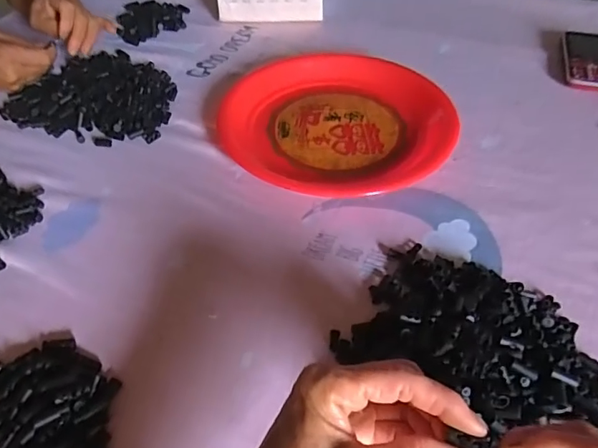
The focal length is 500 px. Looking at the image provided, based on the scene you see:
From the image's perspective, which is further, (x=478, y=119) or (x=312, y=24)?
(x=312, y=24)

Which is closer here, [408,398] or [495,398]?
[408,398]

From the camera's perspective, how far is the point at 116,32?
0.74 meters

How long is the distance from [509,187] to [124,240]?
1.249 feet

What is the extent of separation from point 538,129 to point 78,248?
0.51 meters

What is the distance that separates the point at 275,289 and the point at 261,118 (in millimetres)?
242

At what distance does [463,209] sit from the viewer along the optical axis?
1.611 feet

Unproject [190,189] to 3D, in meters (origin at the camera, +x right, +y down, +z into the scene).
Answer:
(-0.111, -0.036, 0.502)

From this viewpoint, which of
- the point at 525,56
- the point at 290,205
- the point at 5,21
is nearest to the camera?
the point at 290,205

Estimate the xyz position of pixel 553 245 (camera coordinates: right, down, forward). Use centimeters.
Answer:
(22.6, 2.0, 46.1)

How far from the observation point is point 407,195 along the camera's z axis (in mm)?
501

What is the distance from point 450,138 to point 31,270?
43.4 cm

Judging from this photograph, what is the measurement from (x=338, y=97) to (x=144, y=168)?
253 millimetres

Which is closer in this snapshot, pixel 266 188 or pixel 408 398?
pixel 408 398

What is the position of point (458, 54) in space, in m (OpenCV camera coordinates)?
(0.215, -0.231, 0.691)

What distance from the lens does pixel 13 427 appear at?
1.088ft

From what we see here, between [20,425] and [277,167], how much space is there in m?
0.33

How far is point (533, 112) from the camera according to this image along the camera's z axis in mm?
593

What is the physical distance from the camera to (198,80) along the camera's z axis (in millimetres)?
662

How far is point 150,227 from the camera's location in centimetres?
46.4

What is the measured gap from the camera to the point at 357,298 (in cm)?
42.1

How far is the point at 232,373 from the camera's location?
0.37 metres

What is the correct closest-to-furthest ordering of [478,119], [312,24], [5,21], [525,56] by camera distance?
[478,119] → [525,56] → [312,24] → [5,21]
